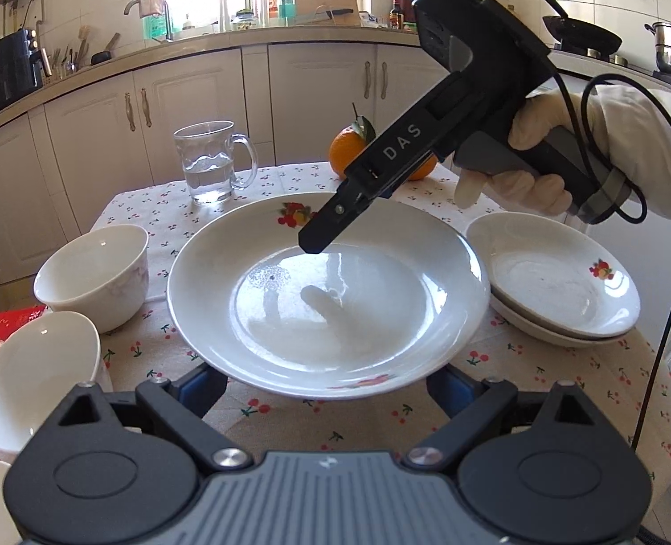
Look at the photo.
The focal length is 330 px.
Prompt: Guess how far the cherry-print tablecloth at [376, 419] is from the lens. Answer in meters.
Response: approx. 0.176 meters

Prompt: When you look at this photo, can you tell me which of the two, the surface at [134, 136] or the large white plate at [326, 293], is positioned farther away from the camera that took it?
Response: the surface at [134, 136]

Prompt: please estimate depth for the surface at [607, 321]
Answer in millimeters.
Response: approx. 211 millimeters

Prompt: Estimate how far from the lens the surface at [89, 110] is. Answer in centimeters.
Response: approx. 79.3 centimeters

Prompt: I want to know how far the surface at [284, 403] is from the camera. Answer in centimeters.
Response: approx. 18.4 centimeters

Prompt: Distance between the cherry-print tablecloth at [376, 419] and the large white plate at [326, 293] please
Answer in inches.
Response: approx. 3.1 inches

